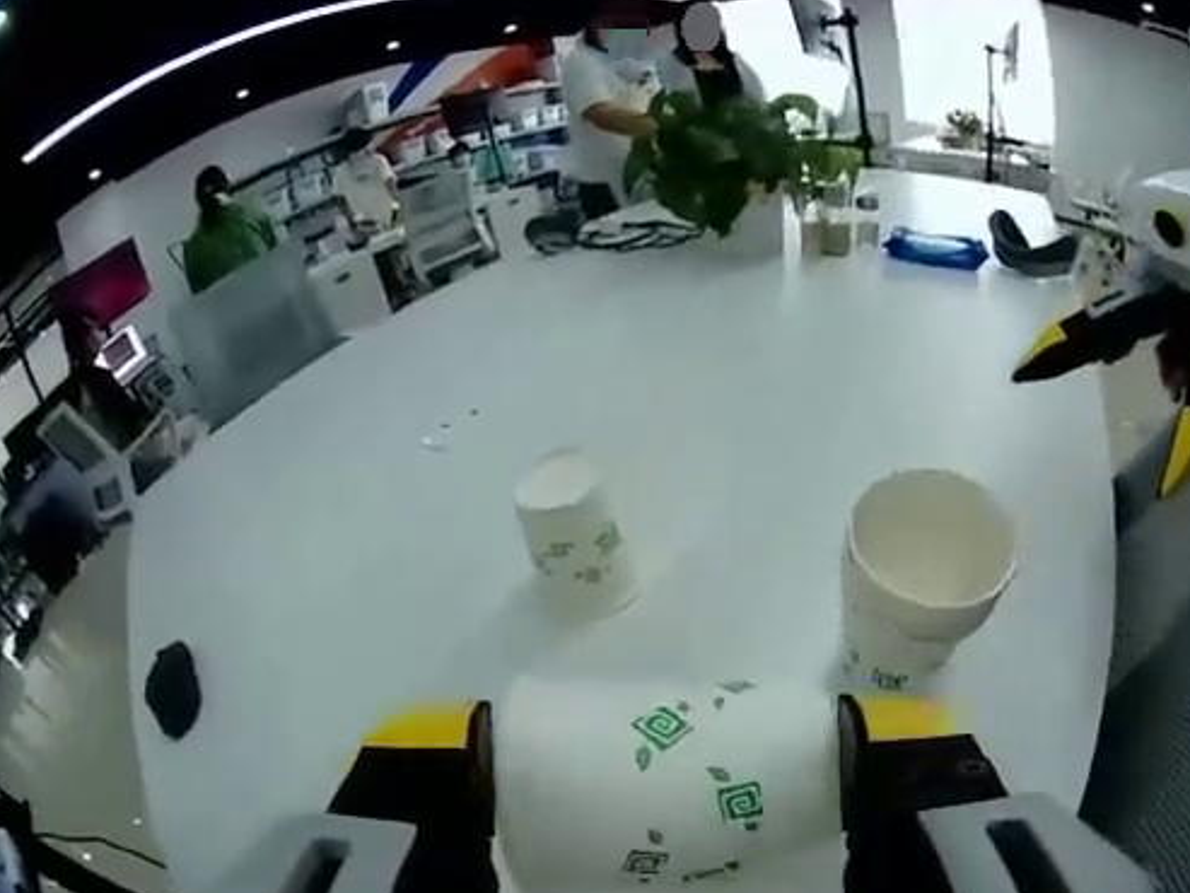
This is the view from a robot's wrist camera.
Looking at the image, the lone upside-down cup at 575,529 is positioned relative to the green-patterned paper cup at 667,790 in this vertical direction: up.
With the green-patterned paper cup at 667,790 as reference, camera depth of the lone upside-down cup at 575,529: farther.
